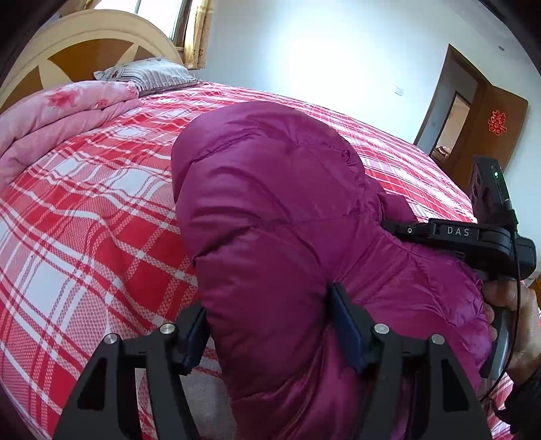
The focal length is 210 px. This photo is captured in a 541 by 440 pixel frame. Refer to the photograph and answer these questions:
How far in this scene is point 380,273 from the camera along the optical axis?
0.111 metres

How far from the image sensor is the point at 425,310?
0.317ft

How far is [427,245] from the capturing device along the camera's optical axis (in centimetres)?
13.9

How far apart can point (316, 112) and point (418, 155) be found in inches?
22.77

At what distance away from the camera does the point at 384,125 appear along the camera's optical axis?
180.3cm

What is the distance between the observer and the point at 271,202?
0.330ft

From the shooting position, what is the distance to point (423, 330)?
0.292 feet

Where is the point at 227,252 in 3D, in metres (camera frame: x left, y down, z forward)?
(0.020, 0.008, 0.089)

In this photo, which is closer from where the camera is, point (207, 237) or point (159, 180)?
point (207, 237)

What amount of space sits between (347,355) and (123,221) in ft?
0.625

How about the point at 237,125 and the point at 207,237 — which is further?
the point at 237,125

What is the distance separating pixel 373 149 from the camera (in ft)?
1.773

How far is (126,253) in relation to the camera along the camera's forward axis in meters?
0.129

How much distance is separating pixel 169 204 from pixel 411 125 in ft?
8.332

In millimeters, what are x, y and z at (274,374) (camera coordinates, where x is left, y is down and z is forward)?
(-1, 61, 75)

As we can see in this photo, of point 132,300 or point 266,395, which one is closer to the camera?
point 266,395

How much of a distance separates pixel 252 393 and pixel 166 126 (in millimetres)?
448
